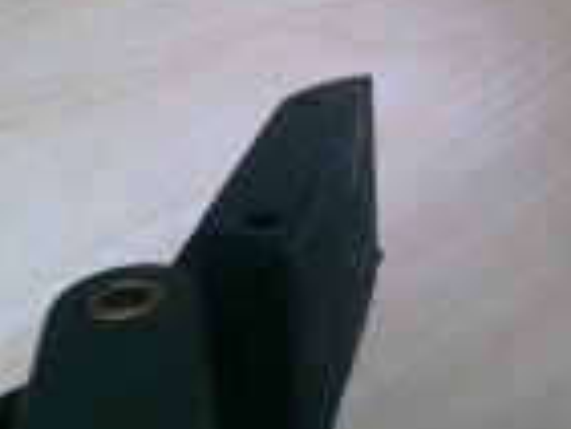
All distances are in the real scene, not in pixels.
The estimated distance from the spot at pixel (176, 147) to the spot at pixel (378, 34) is 44 millimetres.
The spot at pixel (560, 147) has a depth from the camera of 160 millimetres.
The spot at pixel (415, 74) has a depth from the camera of 170 millimetres.
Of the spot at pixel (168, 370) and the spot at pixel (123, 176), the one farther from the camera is the spot at pixel (123, 176).
